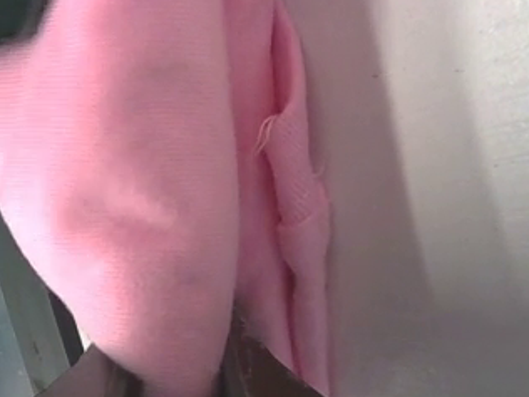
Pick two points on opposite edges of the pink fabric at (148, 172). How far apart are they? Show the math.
Actual span: about 5.9 cm
Opposite edges: (9, 223), (305, 116)
Span in pixels = sqrt((305 - 9)^2 + (223 - 116)^2) = 315 px
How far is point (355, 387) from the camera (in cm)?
13.7
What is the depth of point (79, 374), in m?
0.100
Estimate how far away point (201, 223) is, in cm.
10.7
